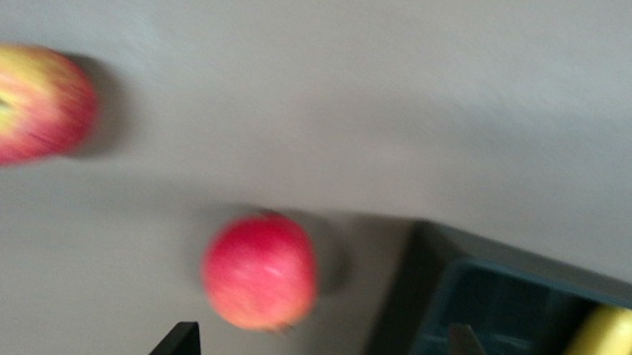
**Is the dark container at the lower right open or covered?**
Open at the top

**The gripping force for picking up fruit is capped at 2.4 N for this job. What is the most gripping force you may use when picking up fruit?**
You may use up to 2.4 N of gripping force.

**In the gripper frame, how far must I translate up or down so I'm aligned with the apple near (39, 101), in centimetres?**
10.4 centimetres up in the wrist view.

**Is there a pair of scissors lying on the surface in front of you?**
No, there are no scissors in view.

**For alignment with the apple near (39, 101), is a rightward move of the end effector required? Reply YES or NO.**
NO

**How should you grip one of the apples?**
Close your fingers gently around its middle so that you don't bruise it.

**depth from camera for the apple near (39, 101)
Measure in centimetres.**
The depth is 23.4 centimetres.

